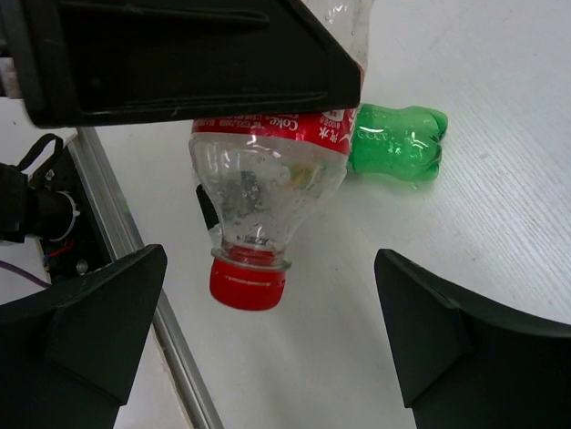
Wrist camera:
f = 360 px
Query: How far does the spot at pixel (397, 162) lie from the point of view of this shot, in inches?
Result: 11.7
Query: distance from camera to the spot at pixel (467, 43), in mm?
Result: 331
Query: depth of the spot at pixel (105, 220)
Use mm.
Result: 473
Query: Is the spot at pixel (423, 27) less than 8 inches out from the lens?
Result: no
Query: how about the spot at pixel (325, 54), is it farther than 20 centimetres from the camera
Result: no
